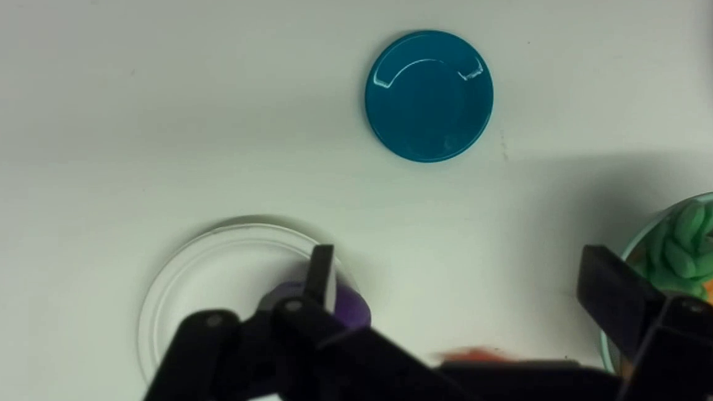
distance from camera to point x=673, y=17 in mm?
about 359 mm
How far from the camera would you say the plate @ x=155, y=308 is in mm?
about 359 mm
From the camera, how far is point x=64, y=288 in mm?
about 364 mm
If you stretched a string from point x=673, y=17 straight to the plate @ x=155, y=308, how long would it be in mm?
about 471 mm
From the viewpoint of this shot, is point x=582, y=335 under 500 mm away? (yes/no)
yes
What is the distance between the camera and point x=263, y=117 in mm?
about 358 mm
